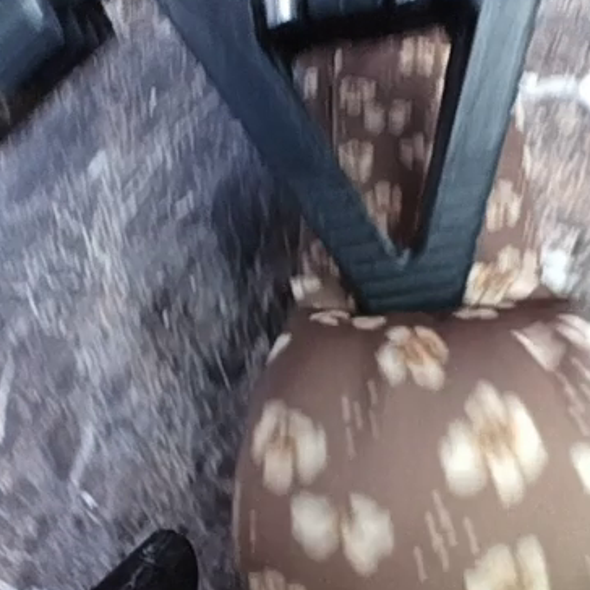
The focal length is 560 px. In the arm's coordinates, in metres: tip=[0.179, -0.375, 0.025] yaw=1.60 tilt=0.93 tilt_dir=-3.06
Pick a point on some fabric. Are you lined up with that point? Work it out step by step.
Fabric: pixel (427, 496)
Spot straight below the gripper: (377, 557)
Offset right in the picture: about 0.009 m
Offset up in the picture: about 0.009 m
Picture right, in the arm's axes = (cos(yaw), sin(yaw)) = (cos(1.60), sin(1.60)) = (-0.029, 1.000)
Picture up, in the arm's axes = (-sin(yaw), cos(yaw)) = (-1.000, -0.029)
Move = offset right * picture right + offset up * picture up = 0.009 * (-0.029, 1.000) + 0.009 * (-1.000, -0.029) = (-0.009, 0.009) m
Target = tip + move = (0.179, -0.375) + (-0.009, 0.009) = (0.170, -0.366) m
Distance to move = sqrt((-0.009)^2 + 0.009^2) = 0.013 m
Lined up (within 0.02 m)? 0.013 < 0.02, so yes
